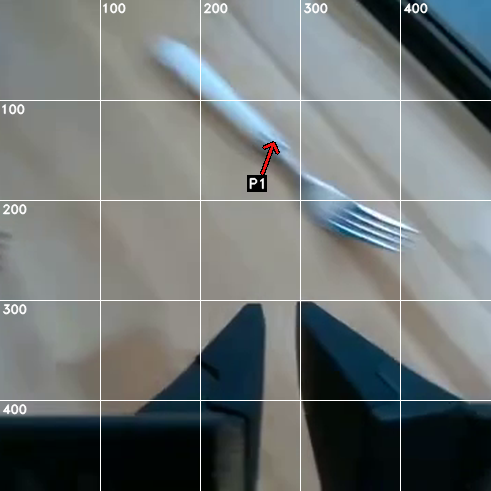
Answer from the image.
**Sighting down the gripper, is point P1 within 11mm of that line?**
No.

